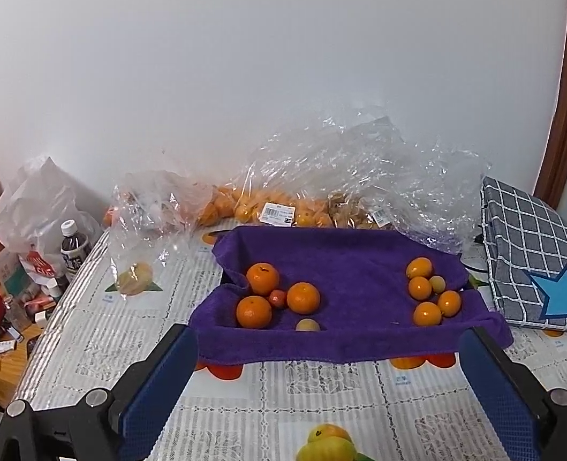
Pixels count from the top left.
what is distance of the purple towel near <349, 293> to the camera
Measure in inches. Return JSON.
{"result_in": 16.8}
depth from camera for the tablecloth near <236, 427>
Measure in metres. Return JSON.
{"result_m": 0.269}
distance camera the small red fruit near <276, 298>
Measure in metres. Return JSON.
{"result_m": 0.395}
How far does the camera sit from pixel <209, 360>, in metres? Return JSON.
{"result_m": 0.326}
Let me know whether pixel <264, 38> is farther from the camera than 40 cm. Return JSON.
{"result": true}
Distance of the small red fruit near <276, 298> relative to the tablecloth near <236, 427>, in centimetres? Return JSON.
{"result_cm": 16.6}
